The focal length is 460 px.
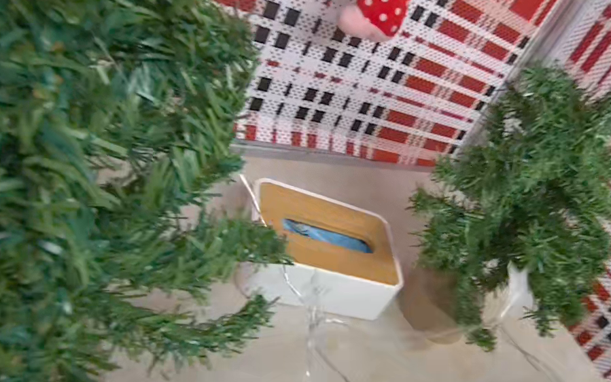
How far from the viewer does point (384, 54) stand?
75.1 centimetres

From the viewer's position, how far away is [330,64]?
0.729 meters

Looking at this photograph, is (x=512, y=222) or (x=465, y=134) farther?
(x=465, y=134)

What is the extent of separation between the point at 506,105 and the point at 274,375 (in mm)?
366

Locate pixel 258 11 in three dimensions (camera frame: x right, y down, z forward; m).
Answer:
(-0.050, -0.208, 0.634)

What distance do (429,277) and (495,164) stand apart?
0.165m

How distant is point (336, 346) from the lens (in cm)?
49.5

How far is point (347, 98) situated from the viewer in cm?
78.5

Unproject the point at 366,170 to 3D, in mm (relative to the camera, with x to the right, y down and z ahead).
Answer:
(113, -31, 805)

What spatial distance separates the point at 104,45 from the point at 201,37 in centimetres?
3.8

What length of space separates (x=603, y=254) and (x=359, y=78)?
0.469m

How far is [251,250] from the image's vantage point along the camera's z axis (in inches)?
9.94

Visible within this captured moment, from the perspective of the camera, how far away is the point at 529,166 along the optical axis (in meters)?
0.424

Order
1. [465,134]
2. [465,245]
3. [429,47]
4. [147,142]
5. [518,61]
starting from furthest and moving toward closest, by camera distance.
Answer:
1. [465,134]
2. [518,61]
3. [429,47]
4. [465,245]
5. [147,142]

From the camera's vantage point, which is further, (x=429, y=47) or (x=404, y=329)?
(x=429, y=47)

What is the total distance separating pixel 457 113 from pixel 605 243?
53.7 cm

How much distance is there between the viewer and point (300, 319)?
506 mm

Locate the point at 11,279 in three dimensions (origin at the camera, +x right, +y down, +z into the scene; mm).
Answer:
(-87, 27, 159)

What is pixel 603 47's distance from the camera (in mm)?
753

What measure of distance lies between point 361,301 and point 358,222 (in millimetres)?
100

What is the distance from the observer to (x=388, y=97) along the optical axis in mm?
811

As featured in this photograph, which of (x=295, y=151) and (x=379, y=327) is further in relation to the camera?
(x=295, y=151)

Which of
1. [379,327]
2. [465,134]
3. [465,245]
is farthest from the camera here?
[465,134]
